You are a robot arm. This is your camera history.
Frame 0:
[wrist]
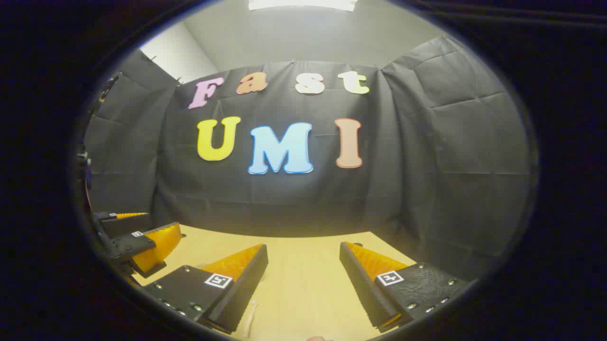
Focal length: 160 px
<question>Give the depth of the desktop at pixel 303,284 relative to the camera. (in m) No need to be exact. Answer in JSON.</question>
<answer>{"result_m": 0.31}</answer>
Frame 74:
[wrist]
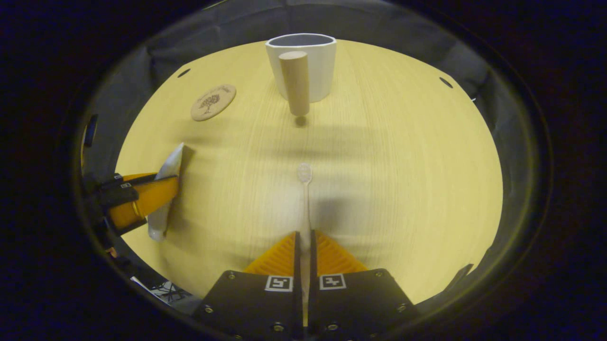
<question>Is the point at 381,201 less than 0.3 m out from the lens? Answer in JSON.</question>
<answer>{"result": true}</answer>
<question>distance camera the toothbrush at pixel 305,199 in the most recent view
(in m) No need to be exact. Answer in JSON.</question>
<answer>{"result_m": 0.15}</answer>
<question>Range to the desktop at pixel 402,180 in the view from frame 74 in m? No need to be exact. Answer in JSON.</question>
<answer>{"result_m": 0.15}</answer>
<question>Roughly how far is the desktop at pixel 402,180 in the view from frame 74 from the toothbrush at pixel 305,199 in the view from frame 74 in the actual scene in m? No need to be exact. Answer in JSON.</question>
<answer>{"result_m": 0.12}</answer>
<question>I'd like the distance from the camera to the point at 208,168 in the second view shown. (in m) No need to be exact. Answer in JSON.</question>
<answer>{"result_m": 0.17}</answer>
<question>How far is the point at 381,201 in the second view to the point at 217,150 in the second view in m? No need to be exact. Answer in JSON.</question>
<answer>{"result_m": 0.21}</answer>
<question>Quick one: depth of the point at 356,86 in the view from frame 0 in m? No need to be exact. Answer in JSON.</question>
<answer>{"result_m": 0.84}</answer>
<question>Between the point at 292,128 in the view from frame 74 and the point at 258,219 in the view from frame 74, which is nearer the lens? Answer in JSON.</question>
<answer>{"result": "point at 258,219 in the view from frame 74"}</answer>
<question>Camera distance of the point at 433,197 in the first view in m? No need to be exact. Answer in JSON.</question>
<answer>{"result_m": 0.54}</answer>
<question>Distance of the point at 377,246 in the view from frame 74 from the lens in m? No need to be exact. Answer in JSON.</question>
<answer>{"result_m": 0.13}</answer>
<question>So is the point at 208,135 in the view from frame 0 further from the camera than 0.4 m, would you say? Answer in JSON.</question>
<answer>{"result": true}</answer>
